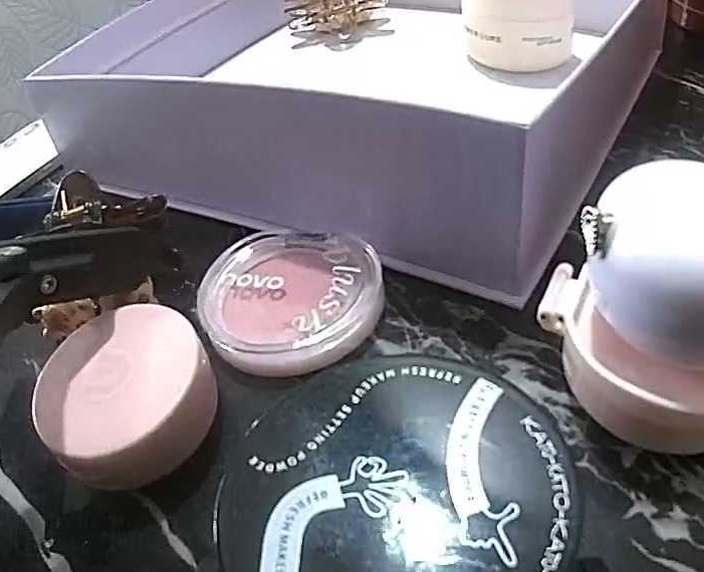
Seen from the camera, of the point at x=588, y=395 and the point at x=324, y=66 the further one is the point at x=324, y=66.
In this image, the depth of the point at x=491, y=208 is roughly sixteen centimetres.
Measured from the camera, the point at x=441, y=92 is twenty-seven centimetres away.
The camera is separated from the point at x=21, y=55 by seventy-eight centimetres.
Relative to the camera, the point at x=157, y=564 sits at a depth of fourteen centimetres.
